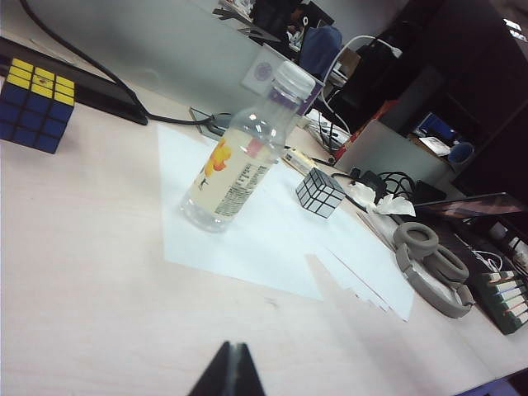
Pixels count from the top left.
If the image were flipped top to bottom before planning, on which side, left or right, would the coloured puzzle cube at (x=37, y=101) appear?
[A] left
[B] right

A

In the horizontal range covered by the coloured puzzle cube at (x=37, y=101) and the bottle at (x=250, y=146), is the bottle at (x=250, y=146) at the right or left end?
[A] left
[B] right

B

